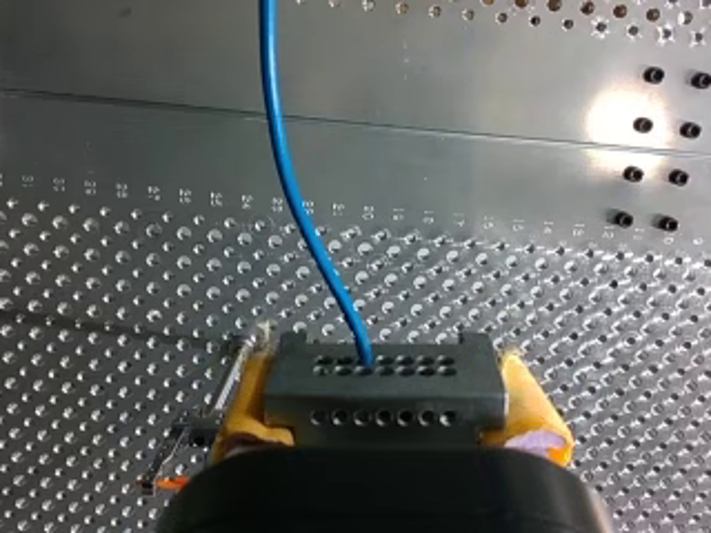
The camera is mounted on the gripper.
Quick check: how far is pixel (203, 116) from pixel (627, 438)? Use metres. 0.373 meters
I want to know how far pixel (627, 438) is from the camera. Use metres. 0.484 meters
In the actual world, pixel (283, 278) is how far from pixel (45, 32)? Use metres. 0.206 meters
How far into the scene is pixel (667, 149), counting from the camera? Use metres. 0.425 meters
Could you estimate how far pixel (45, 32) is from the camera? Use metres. 0.413 meters
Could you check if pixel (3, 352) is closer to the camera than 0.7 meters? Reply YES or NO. YES
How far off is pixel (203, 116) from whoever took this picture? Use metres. 0.425 meters
